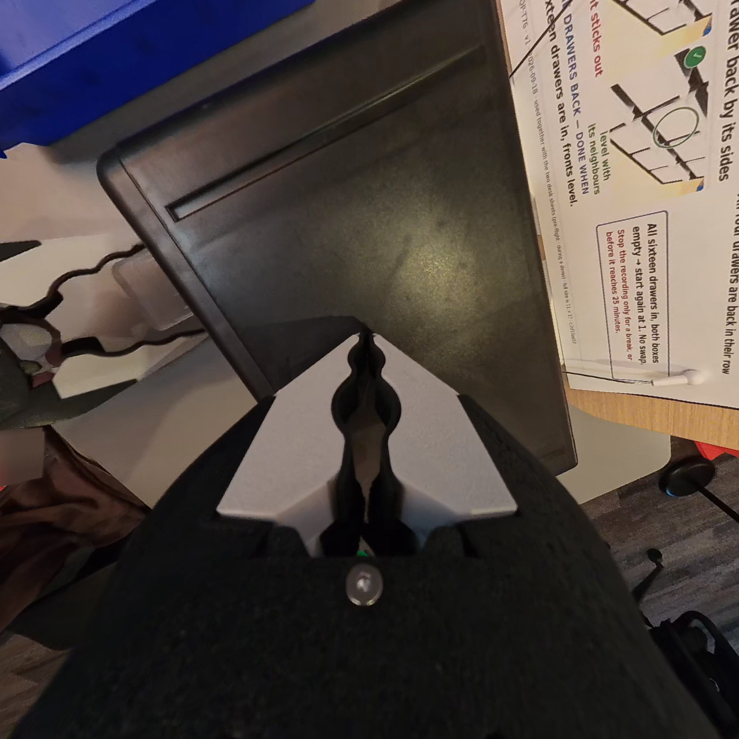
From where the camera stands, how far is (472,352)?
0.542ft

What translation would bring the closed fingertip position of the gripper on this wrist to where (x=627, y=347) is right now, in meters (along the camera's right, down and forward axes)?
(0.194, -0.001, 0.080)

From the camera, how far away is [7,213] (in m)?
0.285

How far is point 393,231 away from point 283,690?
0.465ft

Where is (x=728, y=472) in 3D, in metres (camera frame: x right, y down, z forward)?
(1.832, 0.525, 1.581)

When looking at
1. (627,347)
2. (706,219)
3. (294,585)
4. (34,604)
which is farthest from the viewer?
(34,604)

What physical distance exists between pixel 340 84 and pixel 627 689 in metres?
0.169

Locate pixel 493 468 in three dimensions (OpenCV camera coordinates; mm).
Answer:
(29, 23, 73)

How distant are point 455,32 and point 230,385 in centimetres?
36.5

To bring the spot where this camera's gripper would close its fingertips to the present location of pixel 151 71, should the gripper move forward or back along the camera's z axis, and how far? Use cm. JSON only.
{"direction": "forward", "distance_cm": 8.6}

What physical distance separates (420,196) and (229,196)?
78 millimetres

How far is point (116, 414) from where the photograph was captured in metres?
0.375

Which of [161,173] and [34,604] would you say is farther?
[34,604]

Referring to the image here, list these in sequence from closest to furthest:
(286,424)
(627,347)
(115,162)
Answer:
1. (286,424)
2. (115,162)
3. (627,347)

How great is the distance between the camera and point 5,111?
0.202 metres

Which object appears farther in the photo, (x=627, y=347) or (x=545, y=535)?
(x=627, y=347)

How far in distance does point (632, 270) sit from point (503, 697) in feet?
0.814

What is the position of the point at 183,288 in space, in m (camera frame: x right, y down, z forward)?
(-0.080, -0.035, 0.133)

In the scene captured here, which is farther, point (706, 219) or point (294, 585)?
point (706, 219)

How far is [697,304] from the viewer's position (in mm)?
190

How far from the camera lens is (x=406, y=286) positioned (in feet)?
0.480

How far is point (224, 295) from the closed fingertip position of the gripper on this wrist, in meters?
0.067

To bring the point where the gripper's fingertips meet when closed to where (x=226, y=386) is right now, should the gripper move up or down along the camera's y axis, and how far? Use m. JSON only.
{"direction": "down", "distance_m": 0.036}

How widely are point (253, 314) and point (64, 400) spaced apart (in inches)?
6.31

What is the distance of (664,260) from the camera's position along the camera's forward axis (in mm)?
188

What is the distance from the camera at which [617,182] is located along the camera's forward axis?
0.598ft

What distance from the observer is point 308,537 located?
0.071m
